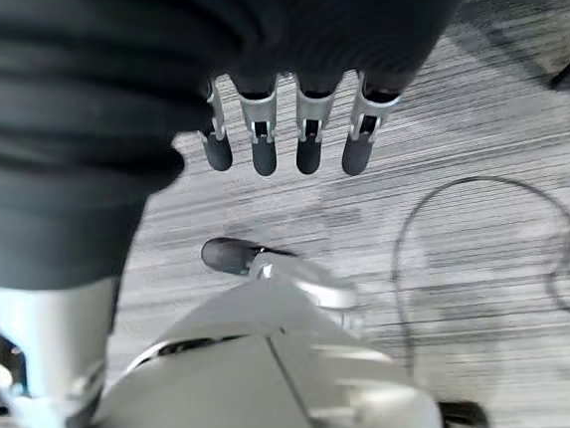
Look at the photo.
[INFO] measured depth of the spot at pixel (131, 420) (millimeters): 108
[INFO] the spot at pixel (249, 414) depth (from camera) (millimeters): 107
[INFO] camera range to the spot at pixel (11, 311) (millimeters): 66
